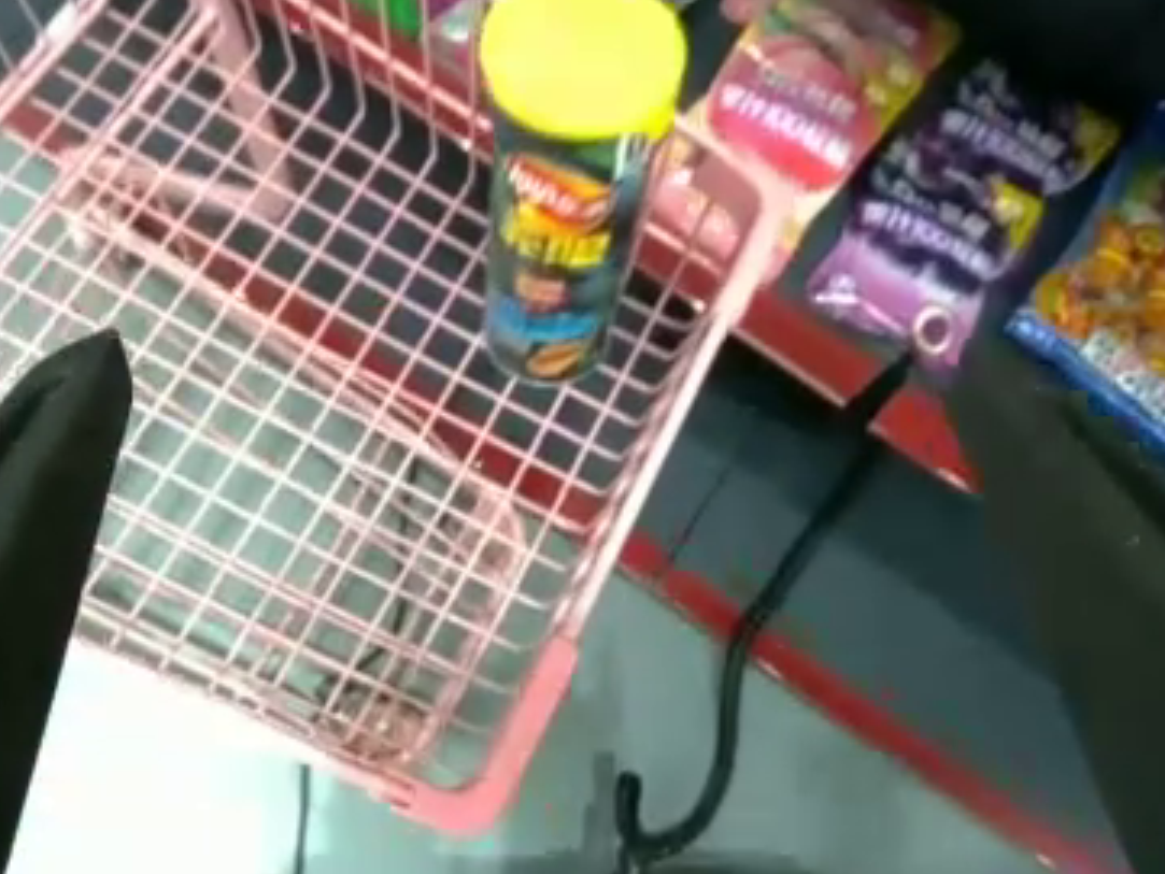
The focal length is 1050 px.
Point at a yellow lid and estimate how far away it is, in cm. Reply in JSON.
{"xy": [585, 49], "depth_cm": 35.7}
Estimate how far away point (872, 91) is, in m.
0.69
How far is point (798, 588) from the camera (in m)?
1.03
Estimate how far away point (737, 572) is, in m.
1.02
